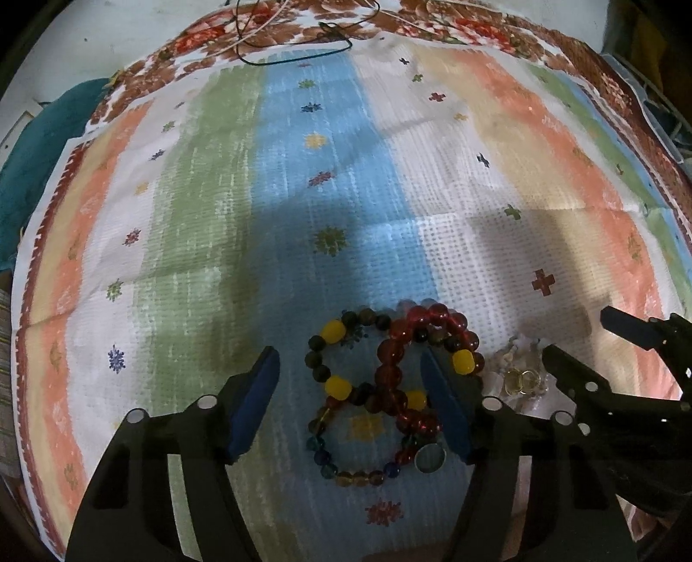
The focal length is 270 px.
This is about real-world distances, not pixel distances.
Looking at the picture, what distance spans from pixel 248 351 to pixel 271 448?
0.199ft

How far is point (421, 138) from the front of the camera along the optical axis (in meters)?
0.203

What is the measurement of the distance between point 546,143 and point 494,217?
0.575 ft

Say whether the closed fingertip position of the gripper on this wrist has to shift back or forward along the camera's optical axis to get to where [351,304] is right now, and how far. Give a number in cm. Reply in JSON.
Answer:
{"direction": "forward", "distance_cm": 2.8}

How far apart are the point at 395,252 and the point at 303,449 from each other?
133 mm

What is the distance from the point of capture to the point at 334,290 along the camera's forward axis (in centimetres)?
16.1

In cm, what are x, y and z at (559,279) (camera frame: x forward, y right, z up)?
(15.5, 15.8, 0.5)

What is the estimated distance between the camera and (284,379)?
5.66 inches

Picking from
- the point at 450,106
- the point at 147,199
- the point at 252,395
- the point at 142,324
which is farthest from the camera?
the point at 450,106

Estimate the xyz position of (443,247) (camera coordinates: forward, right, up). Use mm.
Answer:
(167, 61, 25)

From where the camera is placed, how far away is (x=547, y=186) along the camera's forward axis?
188 mm

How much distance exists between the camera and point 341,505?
11.4cm

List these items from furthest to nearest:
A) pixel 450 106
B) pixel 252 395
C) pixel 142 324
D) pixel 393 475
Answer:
pixel 450 106
pixel 142 324
pixel 393 475
pixel 252 395

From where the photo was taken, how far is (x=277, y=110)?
0.766ft

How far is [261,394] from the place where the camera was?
8.9cm

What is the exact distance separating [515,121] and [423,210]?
213 mm

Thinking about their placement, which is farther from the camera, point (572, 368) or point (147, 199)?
point (147, 199)

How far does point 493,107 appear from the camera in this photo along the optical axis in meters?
0.238

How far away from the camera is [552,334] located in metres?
0.142

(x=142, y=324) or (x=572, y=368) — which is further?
(x=142, y=324)

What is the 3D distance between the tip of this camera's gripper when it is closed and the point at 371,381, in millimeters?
25

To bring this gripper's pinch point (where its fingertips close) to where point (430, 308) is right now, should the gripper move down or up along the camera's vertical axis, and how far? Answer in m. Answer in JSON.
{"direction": "up", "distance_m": 0.021}

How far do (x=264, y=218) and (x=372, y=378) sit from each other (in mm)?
132

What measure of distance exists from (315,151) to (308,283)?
121 mm

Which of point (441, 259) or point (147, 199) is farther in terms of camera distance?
point (147, 199)

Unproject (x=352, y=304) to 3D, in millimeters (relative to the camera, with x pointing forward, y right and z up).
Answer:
(158, 1, -11)

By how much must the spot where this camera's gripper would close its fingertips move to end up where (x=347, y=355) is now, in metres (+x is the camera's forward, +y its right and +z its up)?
(0.018, -0.002, -0.005)
